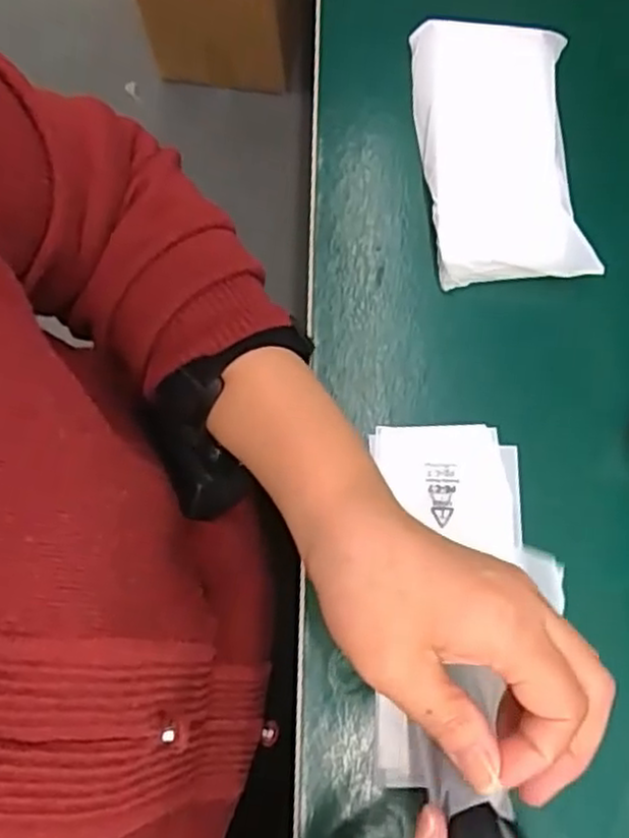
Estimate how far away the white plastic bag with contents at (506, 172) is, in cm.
43.9
